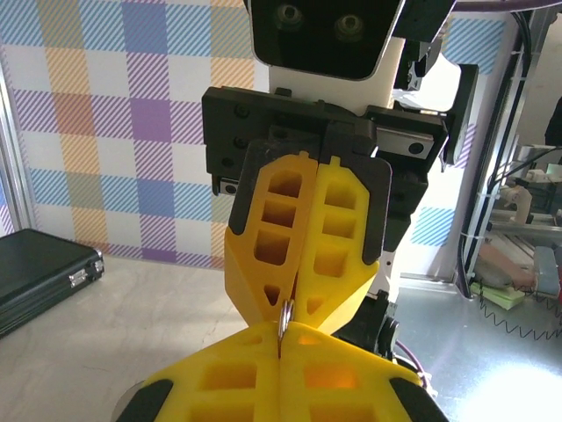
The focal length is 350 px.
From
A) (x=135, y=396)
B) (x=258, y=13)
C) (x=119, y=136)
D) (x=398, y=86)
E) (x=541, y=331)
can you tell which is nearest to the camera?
(x=135, y=396)

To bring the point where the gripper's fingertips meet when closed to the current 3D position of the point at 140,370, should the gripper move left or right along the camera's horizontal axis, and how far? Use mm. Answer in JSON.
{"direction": "left", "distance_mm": 192}

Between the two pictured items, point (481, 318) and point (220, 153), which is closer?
point (220, 153)

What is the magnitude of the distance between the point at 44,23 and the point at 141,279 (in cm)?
55.2

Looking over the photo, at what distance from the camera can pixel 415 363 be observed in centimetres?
52.0

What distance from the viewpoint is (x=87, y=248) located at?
66.4cm

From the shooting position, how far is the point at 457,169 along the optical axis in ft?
2.23

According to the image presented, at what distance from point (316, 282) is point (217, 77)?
0.66 metres

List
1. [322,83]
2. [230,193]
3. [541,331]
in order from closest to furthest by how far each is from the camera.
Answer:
[322,83]
[230,193]
[541,331]

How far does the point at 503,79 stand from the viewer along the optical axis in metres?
0.61

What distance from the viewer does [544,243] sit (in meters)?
1.04

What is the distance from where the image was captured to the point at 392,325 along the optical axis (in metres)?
0.42

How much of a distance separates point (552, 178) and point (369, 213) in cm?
117.9

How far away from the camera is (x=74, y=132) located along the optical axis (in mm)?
764

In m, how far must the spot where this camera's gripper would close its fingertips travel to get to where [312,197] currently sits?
0.05

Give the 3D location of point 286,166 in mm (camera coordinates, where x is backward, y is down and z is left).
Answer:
(-120, -16, -4)

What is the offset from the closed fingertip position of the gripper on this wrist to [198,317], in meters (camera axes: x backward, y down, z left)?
(-0.505, 0.148, 0.135)

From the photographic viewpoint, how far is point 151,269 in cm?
73.0

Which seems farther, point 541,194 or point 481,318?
point 541,194

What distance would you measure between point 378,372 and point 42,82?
2.953 feet

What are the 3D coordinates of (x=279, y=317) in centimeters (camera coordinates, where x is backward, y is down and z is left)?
(-9.2, 2.8, -0.1)

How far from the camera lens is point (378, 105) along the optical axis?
14.9 centimetres

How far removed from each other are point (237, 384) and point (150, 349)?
514mm

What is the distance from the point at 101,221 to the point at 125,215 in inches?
2.67

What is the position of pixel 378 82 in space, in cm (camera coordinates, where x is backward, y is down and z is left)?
(-14.4, -5.4, -4.3)

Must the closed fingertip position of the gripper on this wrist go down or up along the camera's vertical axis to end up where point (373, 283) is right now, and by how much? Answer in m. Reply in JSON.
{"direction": "down", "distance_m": 0.050}

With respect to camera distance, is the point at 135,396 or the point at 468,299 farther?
the point at 468,299
